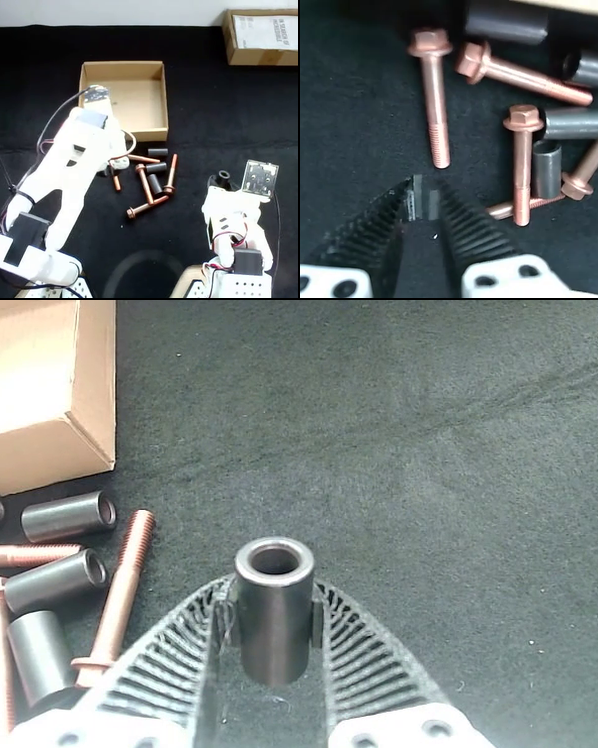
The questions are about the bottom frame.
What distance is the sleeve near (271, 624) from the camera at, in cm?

11.3

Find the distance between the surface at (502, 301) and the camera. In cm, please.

24.2

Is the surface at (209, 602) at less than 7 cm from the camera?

no

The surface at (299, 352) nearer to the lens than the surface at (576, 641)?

no

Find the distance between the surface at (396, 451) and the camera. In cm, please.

21.1

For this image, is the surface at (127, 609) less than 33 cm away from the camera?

yes

